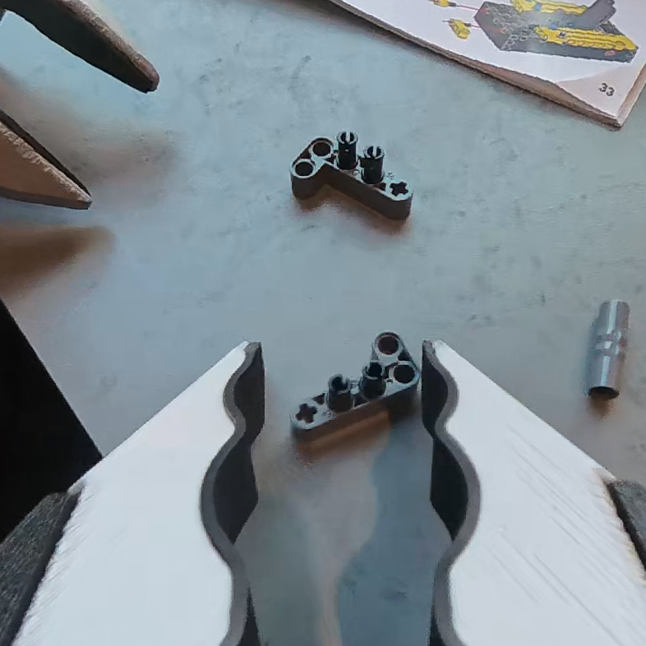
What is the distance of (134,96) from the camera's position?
206 millimetres

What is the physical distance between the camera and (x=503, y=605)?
72 millimetres

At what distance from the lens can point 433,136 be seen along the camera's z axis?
0.641 ft

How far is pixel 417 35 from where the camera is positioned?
21.2cm

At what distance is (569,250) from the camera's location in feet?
0.572

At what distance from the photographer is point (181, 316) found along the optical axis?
0.551 feet

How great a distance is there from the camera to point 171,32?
0.718 feet

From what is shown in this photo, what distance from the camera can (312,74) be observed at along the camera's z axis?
20.9 centimetres

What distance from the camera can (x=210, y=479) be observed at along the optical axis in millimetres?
94
